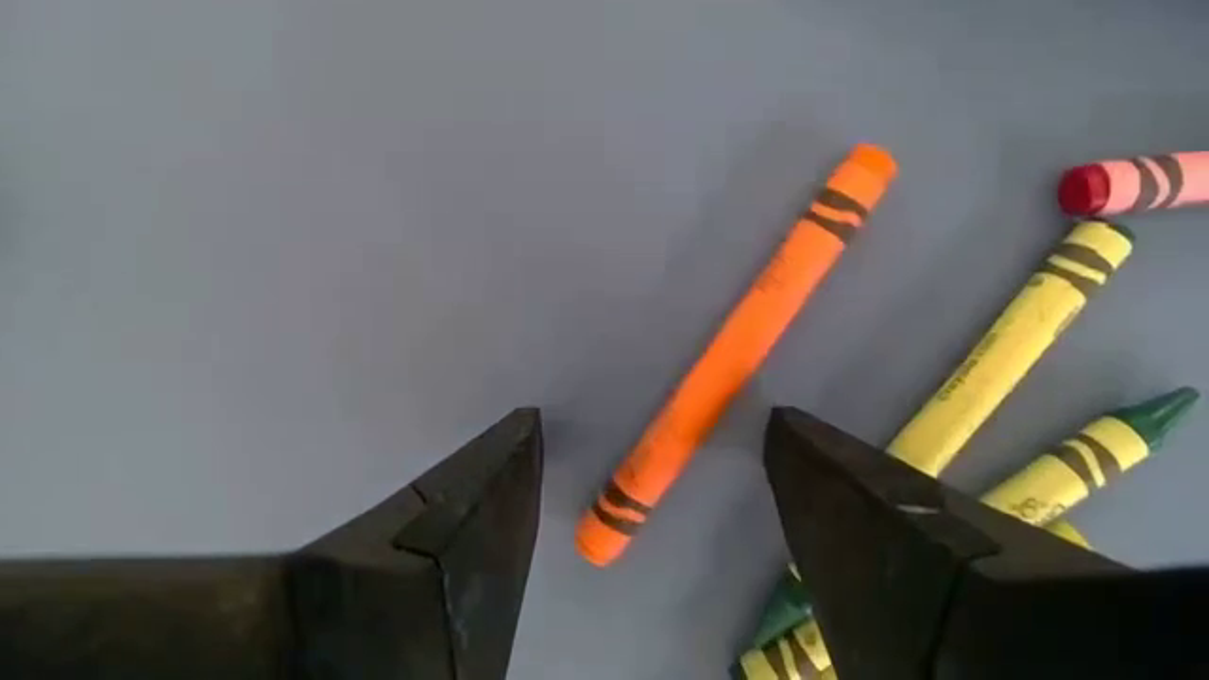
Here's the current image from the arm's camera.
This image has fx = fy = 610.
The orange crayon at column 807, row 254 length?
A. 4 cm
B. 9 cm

B

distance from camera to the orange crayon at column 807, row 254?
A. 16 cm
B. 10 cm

B

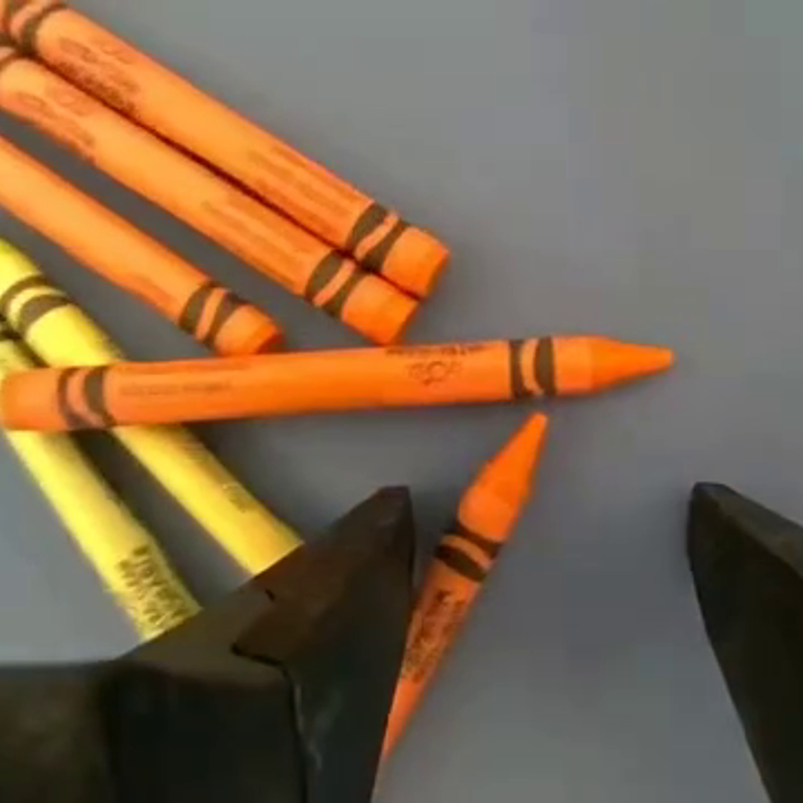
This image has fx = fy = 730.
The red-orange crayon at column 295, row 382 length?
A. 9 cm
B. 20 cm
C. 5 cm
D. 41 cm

A

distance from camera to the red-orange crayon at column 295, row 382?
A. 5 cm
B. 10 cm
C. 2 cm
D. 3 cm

B

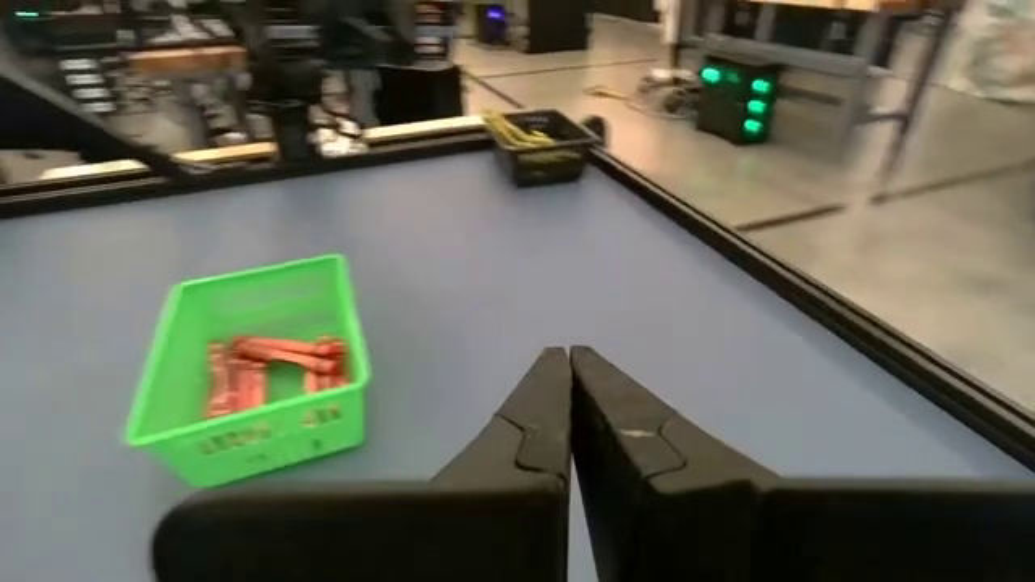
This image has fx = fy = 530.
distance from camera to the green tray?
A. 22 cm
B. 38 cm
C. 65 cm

B

